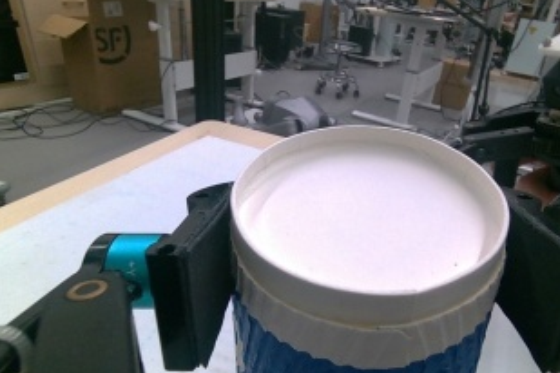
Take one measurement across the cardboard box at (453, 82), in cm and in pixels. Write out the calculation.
Real span ≈ 37.7 cm
Edges: (449, 108), (458, 60)
Span in pixels = √((458 - 449)² + (108 - 60)²) = 49 px
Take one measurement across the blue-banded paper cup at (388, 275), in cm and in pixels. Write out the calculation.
Real span ≈ 5.4 cm
Edges: (238, 275), (499, 275)
Span in pixels = 499 - 238 = 261 px
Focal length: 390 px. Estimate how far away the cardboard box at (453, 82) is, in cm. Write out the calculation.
Distance = focal length × real span / span in pixels = 390 × 37.7 / 49 = 300.1 cm
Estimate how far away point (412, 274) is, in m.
0.078
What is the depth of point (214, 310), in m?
0.085
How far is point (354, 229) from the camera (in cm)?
8.7
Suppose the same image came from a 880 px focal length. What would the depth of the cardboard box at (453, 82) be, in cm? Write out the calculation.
Distance = focal length × real span / span in pixels = 880 × 37.7 / 49 = 677.1 cm
